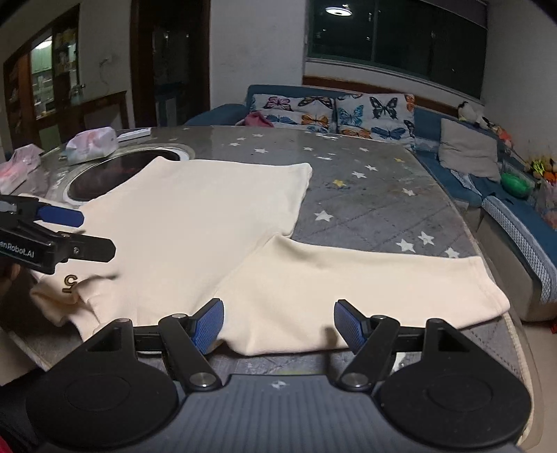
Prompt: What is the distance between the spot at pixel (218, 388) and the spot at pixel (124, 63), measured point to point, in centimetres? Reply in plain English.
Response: The distance of the spot at pixel (218, 388) from the spot at pixel (124, 63) is about 284.2cm.

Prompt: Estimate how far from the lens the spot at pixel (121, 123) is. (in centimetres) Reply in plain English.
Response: From the viewpoint of this photo, the spot at pixel (121, 123) is 210.0cm away.

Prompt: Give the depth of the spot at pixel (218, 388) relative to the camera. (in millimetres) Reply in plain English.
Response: The estimated depth of the spot at pixel (218, 388) from the camera is 54mm.

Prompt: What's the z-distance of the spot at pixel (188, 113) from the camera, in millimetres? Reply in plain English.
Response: The camera is separated from the spot at pixel (188, 113) by 3464mm.

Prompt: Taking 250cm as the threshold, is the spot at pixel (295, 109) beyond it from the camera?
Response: No.

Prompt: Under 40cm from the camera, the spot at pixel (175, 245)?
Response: Yes.

